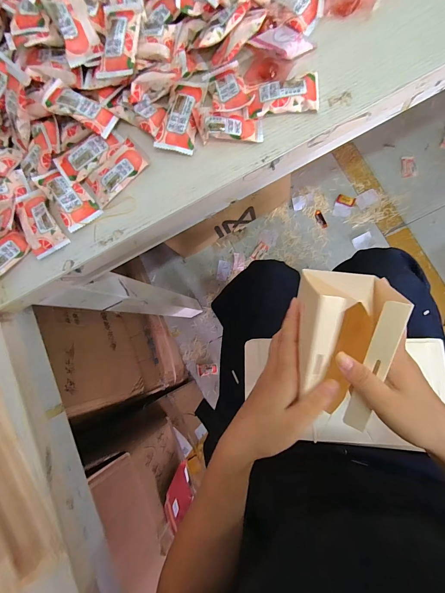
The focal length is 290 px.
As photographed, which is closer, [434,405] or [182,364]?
[434,405]

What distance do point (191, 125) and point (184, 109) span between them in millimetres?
18

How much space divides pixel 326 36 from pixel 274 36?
57mm

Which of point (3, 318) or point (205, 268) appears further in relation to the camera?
point (205, 268)

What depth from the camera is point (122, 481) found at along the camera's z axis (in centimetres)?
49.7

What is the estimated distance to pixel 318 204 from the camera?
97.9cm

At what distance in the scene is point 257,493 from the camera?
341 mm

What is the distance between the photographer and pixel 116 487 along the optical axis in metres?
0.484

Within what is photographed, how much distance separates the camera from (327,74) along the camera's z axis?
278 mm

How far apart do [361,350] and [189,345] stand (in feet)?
2.641

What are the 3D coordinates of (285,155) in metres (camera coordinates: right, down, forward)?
(0.062, -0.139, 0.284)

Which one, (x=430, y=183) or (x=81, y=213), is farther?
(x=430, y=183)

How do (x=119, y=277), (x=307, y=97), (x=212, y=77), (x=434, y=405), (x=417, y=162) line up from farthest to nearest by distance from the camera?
(x=417, y=162) → (x=119, y=277) → (x=212, y=77) → (x=307, y=97) → (x=434, y=405)

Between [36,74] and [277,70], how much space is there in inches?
9.98

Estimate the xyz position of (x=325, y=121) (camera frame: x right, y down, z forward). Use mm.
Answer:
(98, -167, 275)

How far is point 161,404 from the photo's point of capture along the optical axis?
0.732 meters

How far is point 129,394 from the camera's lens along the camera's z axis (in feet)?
2.193

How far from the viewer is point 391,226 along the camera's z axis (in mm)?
929

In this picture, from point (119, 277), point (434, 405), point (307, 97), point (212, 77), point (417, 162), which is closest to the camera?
point (434, 405)

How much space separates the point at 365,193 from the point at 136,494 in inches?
40.65

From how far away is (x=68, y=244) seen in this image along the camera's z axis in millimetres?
309

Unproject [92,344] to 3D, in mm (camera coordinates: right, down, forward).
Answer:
(-276, 103, 613)

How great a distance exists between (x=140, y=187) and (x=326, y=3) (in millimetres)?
254
